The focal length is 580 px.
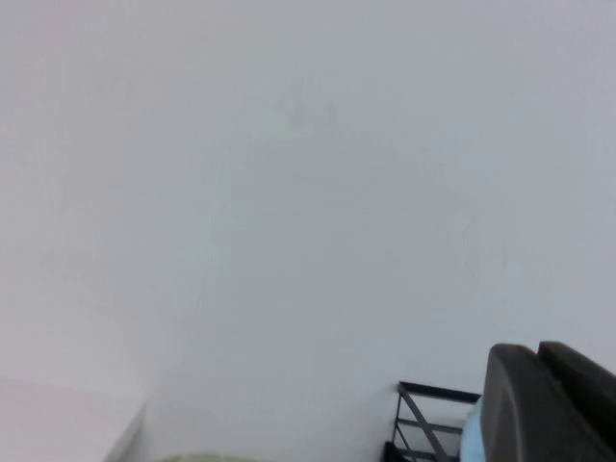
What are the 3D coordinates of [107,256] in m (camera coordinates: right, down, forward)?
(-0.268, 0.023, 0.791)

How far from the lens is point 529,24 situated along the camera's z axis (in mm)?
720

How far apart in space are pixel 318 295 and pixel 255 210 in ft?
0.481

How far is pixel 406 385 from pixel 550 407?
767mm

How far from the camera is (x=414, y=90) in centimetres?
73.6

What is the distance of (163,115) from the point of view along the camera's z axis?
745 mm

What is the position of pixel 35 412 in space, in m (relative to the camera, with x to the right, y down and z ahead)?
(-0.347, 0.222, 0.754)

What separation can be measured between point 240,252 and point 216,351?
5.89 inches

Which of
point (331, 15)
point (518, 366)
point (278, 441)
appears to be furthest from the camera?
point (278, 441)

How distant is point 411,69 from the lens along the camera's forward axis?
2.398ft

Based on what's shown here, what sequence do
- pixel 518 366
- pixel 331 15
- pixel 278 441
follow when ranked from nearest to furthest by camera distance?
pixel 518 366 → pixel 331 15 → pixel 278 441

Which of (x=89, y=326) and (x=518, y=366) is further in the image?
(x=89, y=326)

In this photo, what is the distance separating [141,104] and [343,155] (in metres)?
0.264

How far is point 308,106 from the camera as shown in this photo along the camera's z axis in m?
0.741

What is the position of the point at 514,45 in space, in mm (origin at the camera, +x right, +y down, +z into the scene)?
(259, -240, 725)

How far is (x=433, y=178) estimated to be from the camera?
2.501 feet

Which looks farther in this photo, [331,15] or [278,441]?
[278,441]

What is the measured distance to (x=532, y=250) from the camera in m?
0.788

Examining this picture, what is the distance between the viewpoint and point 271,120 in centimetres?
74.5

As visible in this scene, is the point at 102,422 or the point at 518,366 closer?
the point at 518,366

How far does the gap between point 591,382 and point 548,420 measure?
0.016 m

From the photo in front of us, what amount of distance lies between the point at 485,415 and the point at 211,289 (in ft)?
2.323

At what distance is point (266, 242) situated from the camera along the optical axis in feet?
2.575
